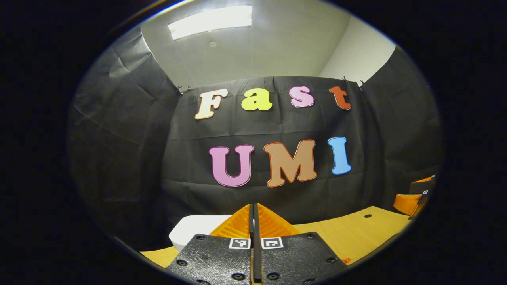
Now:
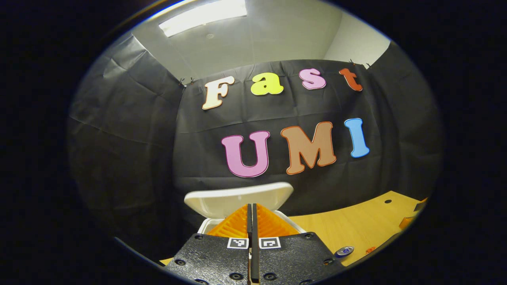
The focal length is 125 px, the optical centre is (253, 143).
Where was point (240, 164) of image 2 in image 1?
[224, 174]
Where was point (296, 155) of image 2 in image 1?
[277, 170]
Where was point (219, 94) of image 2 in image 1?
[212, 105]
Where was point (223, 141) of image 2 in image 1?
[211, 151]
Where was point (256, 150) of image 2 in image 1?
[240, 162]
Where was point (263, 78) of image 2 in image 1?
[254, 94]
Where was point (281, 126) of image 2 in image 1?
[265, 142]
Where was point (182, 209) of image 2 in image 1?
[167, 210]
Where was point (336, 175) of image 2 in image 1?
[316, 190]
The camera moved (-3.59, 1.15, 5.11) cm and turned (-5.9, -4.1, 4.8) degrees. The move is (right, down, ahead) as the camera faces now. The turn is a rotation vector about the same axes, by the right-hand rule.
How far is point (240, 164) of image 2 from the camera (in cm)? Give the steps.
Match in image 1: (224, 174)
Lens distortion: too large to triangulate
Depth: about 72.0 cm
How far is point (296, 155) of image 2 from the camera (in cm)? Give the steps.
Match in image 1: (277, 170)
Lens distortion: small
Corrected for the turn = (277, 170) rotated by (5.9, 4.1, -4.8) degrees = (288, 155)
Shift in x = 288 - 296 = -8 px, too small to triangulate
Depth: about 65.4 cm
